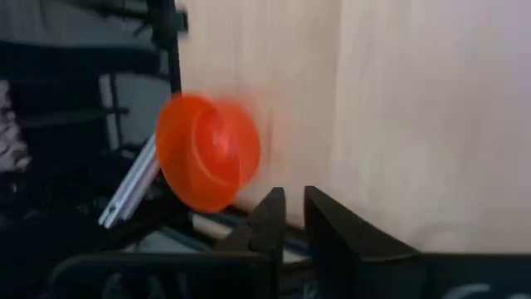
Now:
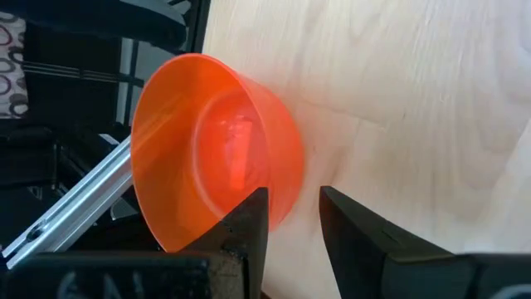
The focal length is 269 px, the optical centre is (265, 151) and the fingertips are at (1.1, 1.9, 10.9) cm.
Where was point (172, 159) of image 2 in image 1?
[180, 150]
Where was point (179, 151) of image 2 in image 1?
[183, 144]
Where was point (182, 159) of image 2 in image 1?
[186, 149]
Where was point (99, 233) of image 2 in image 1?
[147, 205]
